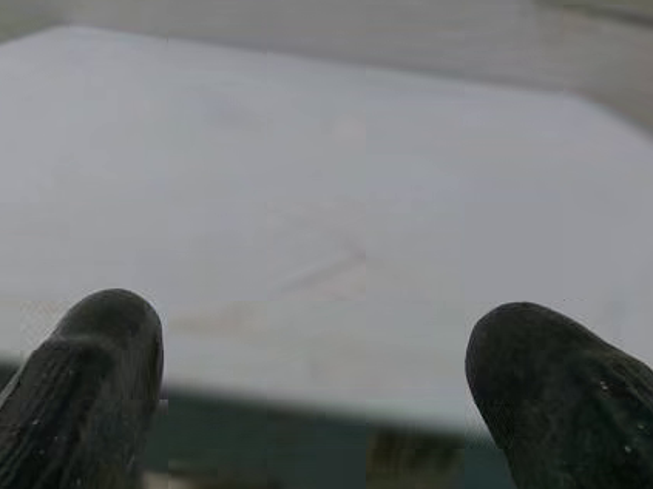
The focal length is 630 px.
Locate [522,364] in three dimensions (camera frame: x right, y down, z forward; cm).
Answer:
(2.7, 1.7, 9.0)

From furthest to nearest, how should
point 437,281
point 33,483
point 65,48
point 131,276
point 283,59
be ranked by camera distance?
point 283,59 → point 65,48 → point 437,281 → point 131,276 → point 33,483

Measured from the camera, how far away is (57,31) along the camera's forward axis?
2.866ft

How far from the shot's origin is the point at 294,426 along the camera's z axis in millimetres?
223

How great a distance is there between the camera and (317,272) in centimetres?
31.9

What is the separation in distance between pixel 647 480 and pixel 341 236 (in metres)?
0.303

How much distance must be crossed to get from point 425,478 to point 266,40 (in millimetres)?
831

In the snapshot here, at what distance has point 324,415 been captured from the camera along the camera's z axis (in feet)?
0.731

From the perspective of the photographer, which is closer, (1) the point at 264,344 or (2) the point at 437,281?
(1) the point at 264,344

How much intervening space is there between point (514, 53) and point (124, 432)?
3.272 feet

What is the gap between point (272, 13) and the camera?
938 millimetres

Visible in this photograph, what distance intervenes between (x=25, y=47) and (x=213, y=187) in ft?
1.688

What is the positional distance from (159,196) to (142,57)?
491 millimetres

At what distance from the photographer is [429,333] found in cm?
28.3

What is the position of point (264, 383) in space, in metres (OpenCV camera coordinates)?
(-0.023, 0.052, 0.230)

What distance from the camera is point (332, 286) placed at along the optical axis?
0.308 meters

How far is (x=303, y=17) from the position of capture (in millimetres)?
944

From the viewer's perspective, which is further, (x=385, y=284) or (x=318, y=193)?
(x=318, y=193)

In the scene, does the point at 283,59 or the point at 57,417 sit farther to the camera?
the point at 283,59

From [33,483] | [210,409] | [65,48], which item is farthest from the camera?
[65,48]

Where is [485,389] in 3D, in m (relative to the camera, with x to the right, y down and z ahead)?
(0.025, 0.023, 0.102)

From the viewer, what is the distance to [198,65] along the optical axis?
0.806 m

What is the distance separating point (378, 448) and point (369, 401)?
17mm
